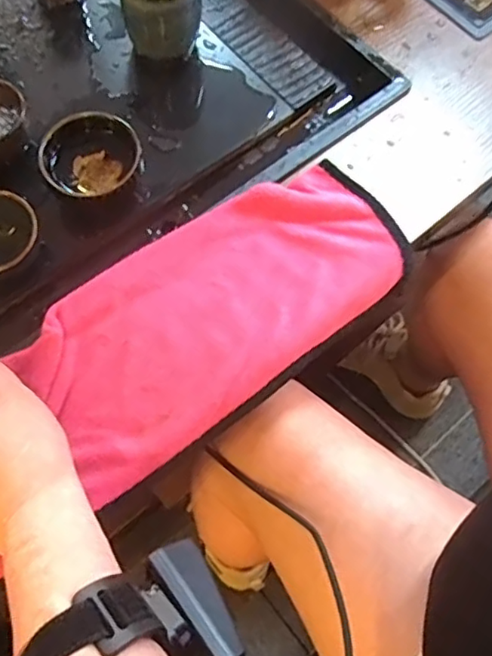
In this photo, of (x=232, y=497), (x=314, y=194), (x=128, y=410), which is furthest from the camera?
(x=232, y=497)

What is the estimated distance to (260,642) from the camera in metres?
0.822

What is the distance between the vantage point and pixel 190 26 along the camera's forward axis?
47.3 centimetres

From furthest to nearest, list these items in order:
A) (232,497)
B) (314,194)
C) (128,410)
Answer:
1. (232,497)
2. (314,194)
3. (128,410)

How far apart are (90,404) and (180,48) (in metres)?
0.306

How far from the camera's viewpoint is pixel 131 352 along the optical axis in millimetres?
408

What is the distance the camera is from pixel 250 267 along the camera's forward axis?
1.420 feet

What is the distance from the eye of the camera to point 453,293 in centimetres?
54.6

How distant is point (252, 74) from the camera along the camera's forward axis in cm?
50.6

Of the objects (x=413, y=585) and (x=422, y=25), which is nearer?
(x=413, y=585)

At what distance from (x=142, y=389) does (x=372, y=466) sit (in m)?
0.196

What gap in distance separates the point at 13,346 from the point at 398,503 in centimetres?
31.5

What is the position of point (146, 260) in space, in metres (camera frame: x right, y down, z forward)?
(-0.073, -0.050, 0.425)

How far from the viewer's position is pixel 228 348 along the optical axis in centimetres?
40.9

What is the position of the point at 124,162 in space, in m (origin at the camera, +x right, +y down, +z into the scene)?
(-0.094, -0.129, 0.450)

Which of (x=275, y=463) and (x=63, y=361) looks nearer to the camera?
(x=63, y=361)

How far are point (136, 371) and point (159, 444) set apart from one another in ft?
0.176

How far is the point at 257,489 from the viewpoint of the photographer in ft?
1.522

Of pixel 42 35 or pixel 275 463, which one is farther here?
pixel 42 35

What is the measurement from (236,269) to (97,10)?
0.290 meters

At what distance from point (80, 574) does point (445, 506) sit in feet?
0.995

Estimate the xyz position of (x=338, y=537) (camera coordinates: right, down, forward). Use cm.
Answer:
(6.7, 15.2, 43.7)

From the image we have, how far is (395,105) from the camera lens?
0.495 m
